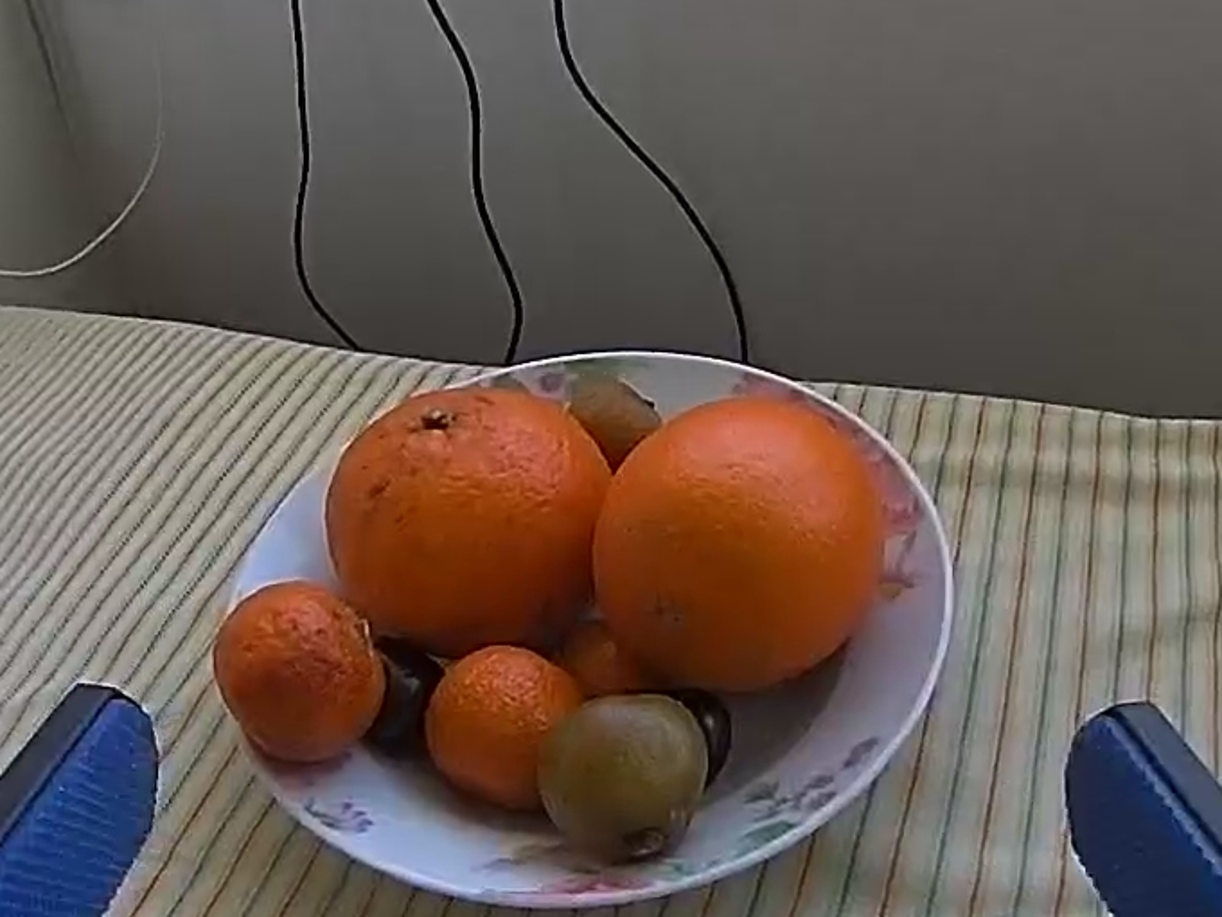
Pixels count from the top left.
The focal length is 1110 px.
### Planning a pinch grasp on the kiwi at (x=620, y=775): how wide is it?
Probably around 3.2 cm.

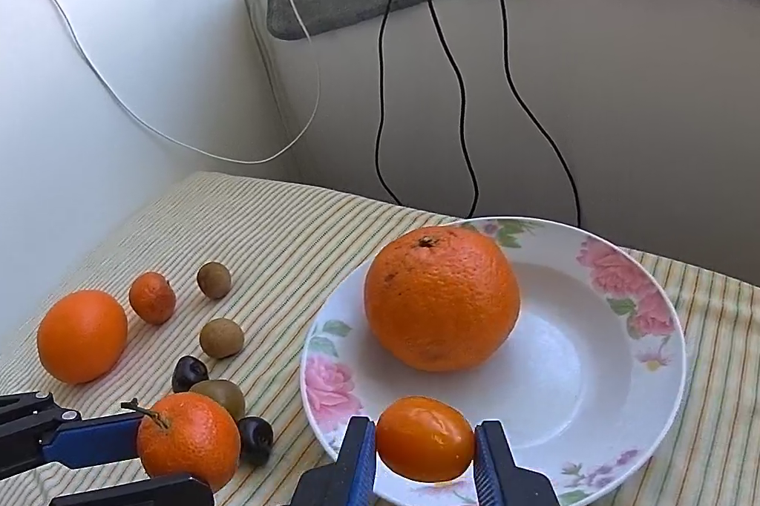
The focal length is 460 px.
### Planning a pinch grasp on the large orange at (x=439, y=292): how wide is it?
Probably around 7.0 cm.

